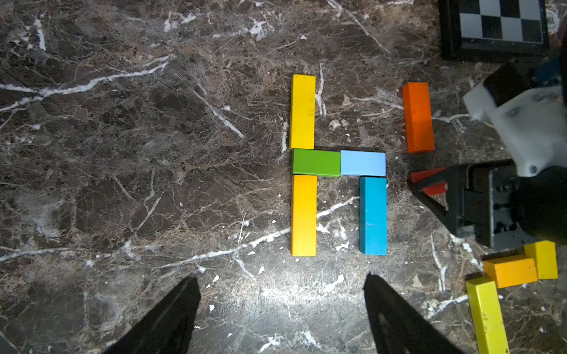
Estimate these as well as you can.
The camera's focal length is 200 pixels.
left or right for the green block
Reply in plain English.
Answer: I'd say right.
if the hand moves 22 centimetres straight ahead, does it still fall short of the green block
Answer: no
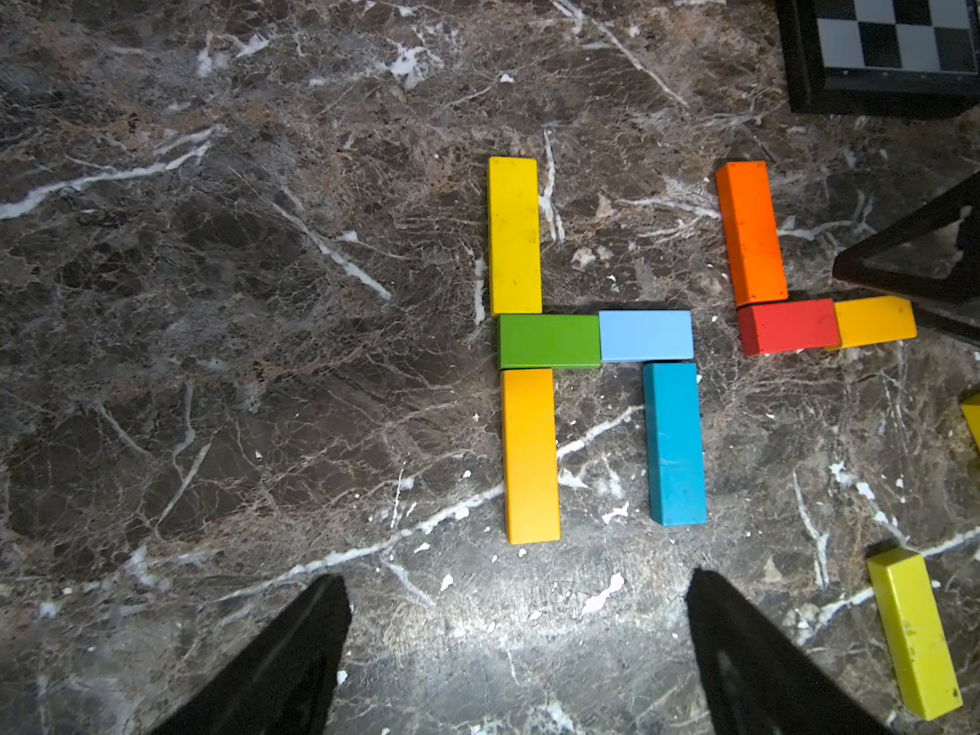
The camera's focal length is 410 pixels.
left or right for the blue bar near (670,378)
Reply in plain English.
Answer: I'd say right.
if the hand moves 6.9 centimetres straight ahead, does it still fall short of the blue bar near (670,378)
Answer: yes
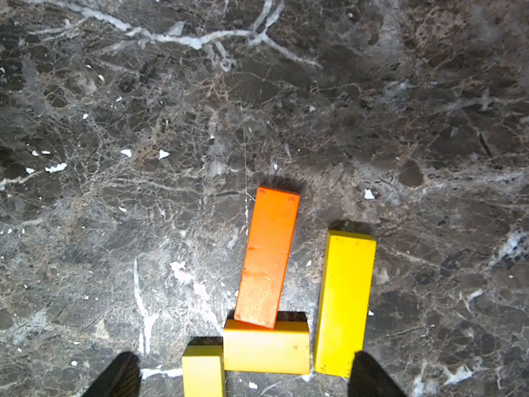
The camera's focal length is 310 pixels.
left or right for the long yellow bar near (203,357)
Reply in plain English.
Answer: I'd say left.
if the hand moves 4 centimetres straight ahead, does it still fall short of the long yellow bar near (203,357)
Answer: yes
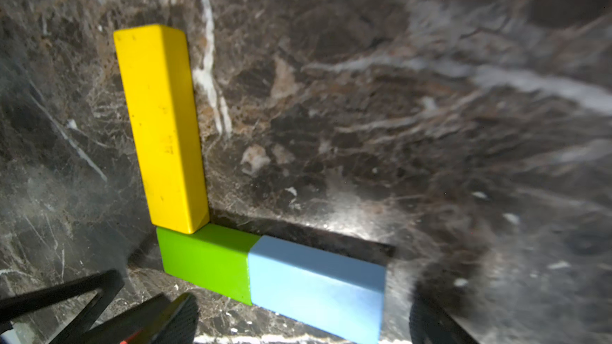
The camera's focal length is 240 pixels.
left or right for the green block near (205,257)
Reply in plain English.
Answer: I'd say left.
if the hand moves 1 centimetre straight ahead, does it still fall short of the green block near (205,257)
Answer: yes
